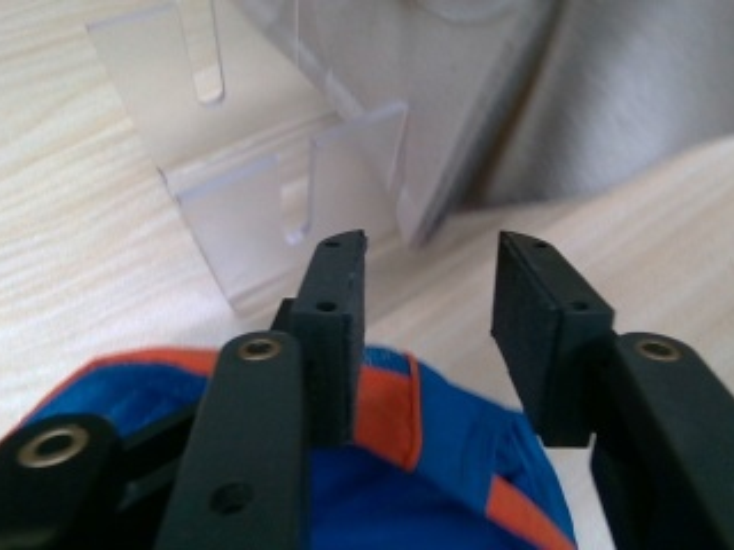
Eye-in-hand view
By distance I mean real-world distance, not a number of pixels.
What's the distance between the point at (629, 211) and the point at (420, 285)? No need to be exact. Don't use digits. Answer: Ten centimetres
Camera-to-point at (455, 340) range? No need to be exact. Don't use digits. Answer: Eighteen centimetres
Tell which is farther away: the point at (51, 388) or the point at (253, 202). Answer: The point at (51, 388)
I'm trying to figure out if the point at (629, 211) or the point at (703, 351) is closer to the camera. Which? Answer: The point at (703, 351)
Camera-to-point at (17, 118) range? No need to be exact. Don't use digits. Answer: Twenty-one centimetres
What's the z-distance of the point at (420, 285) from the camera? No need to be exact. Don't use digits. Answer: Nineteen centimetres
